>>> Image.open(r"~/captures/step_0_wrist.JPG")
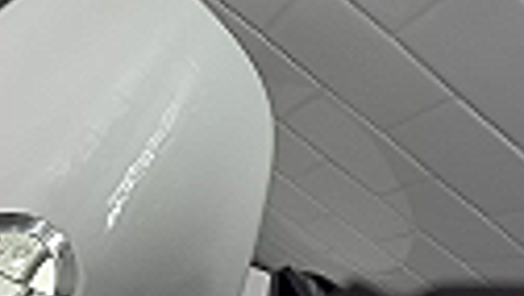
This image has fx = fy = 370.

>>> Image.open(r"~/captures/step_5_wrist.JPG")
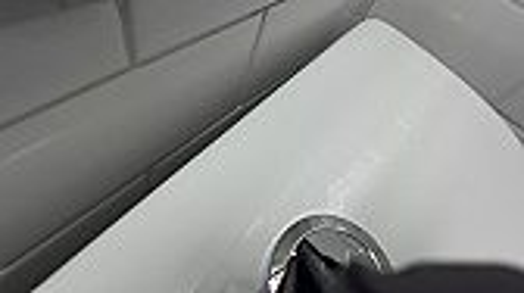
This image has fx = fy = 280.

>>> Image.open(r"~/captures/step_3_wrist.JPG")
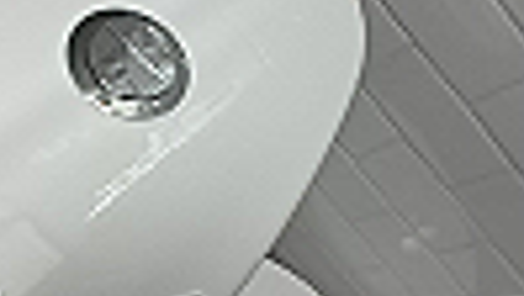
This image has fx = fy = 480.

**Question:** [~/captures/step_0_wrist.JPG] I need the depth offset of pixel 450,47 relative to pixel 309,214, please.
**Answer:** approximately -0.235m

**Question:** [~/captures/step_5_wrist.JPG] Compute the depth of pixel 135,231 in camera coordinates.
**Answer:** approximately 0.217m

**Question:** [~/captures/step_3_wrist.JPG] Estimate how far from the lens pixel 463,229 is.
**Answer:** approximately 0.522m

